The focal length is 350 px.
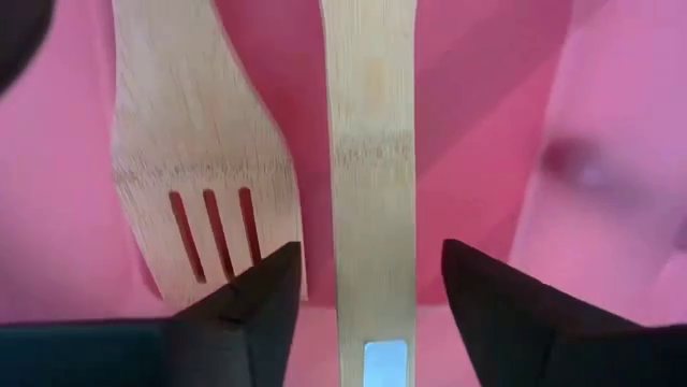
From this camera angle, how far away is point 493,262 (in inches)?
3.47

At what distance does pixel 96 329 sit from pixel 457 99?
135mm

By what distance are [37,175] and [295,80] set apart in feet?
0.341

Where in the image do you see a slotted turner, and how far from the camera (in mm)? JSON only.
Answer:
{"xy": [204, 204], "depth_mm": 129}

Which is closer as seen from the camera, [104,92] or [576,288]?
[104,92]

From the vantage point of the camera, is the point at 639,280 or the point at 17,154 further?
the point at 639,280

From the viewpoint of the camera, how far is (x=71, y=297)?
0.146 metres

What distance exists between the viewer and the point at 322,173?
142mm

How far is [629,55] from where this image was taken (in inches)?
5.44

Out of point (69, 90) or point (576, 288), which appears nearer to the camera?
point (69, 90)

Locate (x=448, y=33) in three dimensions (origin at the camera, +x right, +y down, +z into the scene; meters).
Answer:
(0.038, -0.061, 0.129)

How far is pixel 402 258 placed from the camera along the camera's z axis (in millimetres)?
95

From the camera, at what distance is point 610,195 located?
0.524 feet

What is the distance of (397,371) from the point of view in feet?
0.322

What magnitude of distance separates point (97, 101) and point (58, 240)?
0.060 metres

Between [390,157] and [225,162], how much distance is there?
2.56 inches

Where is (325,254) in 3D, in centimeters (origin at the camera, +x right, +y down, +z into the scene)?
(-0.9, 2.6, 15.6)

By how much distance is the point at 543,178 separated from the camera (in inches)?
6.05
